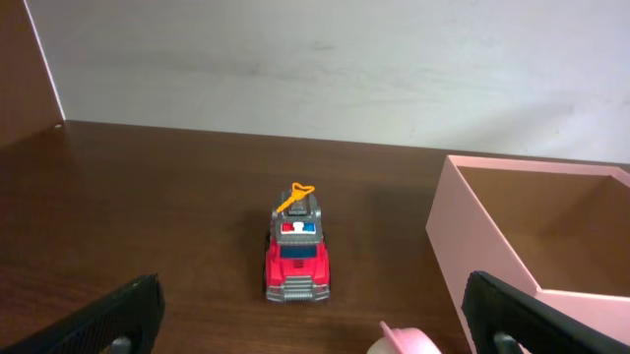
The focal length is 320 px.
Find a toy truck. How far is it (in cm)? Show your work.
Location: (296, 255)
Opposite edges: (297, 184), (297, 300)
Apparent size = 300 - 184 = 116 px
Real size: about 10.7 cm
Distance = focal length * real size / apparent size = 320 * 10.7 / 116 = 29.5 cm
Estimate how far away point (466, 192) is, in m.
0.307
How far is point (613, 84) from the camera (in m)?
0.543
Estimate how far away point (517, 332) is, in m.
0.072
